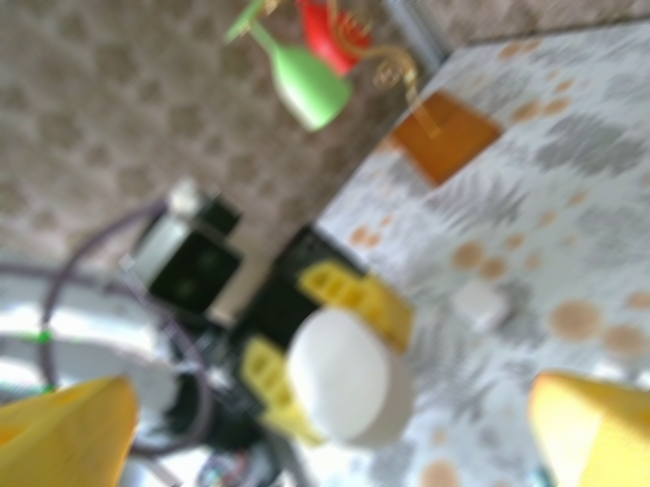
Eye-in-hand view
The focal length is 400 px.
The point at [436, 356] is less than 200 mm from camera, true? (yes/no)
no

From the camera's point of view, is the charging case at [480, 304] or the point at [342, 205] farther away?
the point at [342, 205]

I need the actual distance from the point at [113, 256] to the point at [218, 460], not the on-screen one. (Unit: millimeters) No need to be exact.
~404 mm

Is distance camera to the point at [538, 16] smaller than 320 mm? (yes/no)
no

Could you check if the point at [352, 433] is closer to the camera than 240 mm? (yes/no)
yes

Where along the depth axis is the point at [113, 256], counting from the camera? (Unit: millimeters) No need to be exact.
~724 mm

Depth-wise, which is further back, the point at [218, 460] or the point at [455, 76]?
the point at [455, 76]

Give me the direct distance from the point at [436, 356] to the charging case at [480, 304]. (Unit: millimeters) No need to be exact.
~77 mm

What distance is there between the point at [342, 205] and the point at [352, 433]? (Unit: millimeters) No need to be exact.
~636 mm

